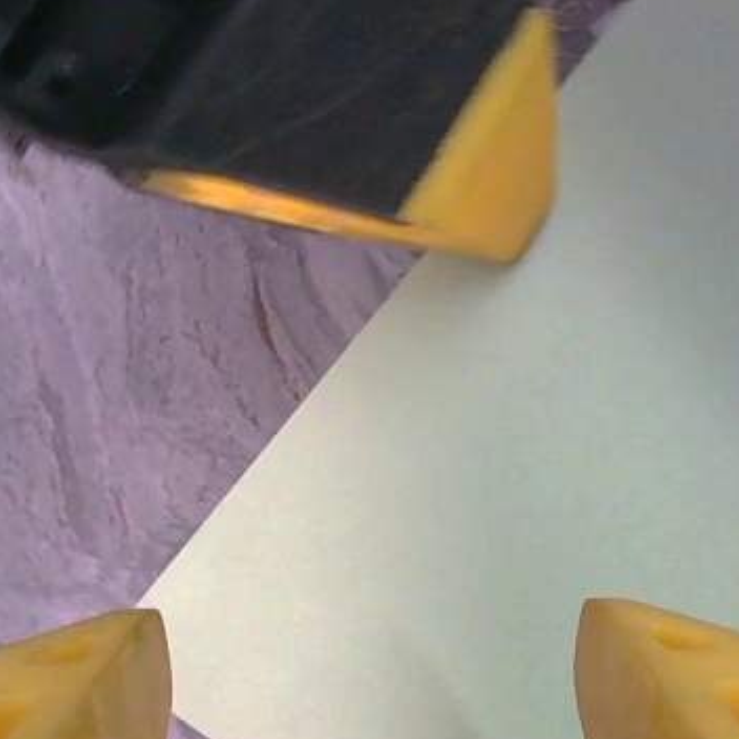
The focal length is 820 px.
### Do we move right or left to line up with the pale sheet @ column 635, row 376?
right

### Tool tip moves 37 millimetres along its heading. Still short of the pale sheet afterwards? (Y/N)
Y

